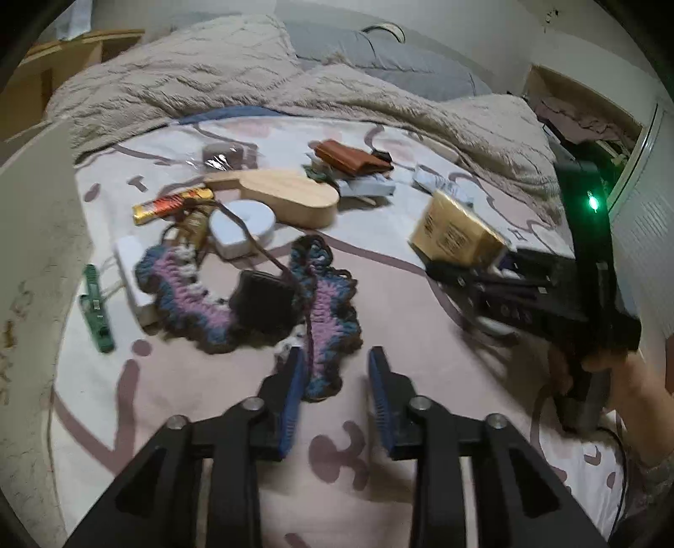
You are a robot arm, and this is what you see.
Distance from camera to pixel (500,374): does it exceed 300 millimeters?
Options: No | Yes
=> No
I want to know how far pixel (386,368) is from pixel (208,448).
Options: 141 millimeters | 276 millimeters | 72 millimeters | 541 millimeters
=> 72 millimeters
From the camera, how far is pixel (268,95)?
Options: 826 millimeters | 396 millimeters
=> 396 millimeters
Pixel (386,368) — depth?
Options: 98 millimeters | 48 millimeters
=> 98 millimeters
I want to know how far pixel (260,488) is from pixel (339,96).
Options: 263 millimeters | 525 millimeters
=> 525 millimeters
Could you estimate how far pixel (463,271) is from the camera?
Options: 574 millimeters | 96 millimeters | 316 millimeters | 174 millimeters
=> 174 millimeters
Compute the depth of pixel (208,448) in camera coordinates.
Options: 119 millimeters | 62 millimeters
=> 62 millimeters
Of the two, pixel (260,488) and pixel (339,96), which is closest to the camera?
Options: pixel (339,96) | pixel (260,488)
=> pixel (260,488)
